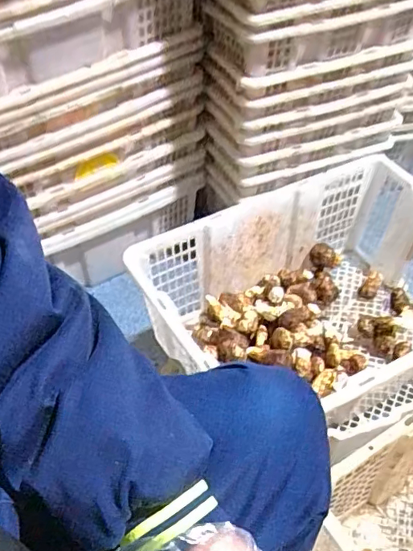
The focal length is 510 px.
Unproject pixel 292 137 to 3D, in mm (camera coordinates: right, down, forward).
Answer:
(157, -222, 1040)

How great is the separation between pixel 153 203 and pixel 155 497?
0.887 meters

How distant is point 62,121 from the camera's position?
3.062ft

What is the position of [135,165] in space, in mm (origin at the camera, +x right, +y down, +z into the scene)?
(-133, -180, 1061)

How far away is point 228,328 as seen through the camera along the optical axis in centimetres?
77.1

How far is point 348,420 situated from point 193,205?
62.8cm

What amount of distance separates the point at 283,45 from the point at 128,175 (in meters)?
0.337

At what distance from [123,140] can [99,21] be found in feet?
0.558

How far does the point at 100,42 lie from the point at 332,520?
0.808m

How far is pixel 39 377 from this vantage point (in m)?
0.298

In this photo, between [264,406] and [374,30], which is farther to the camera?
[374,30]

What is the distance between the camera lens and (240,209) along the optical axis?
823 millimetres

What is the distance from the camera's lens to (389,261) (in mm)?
917

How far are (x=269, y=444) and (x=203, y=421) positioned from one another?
0.062m

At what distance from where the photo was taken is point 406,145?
50.82 inches

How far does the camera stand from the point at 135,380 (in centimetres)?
33.4

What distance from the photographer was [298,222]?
88.6 cm

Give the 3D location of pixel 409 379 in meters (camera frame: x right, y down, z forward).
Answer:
(0.312, 0.166, 0.764)

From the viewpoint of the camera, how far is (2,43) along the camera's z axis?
2.762 ft
